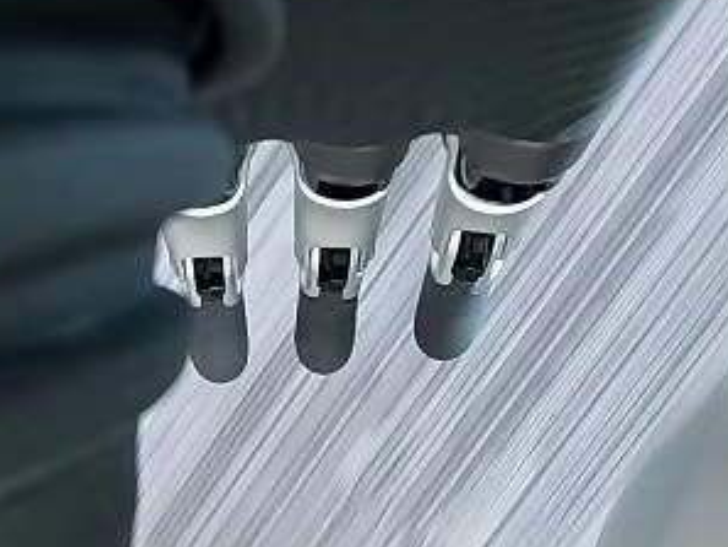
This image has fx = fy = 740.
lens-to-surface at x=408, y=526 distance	54 centimetres
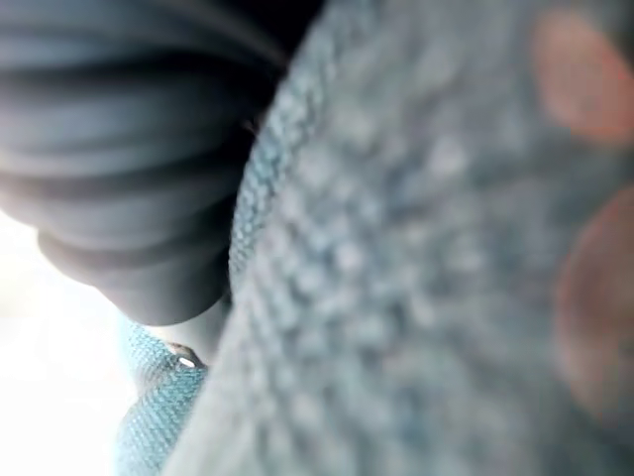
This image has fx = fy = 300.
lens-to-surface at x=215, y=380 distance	5 centimetres
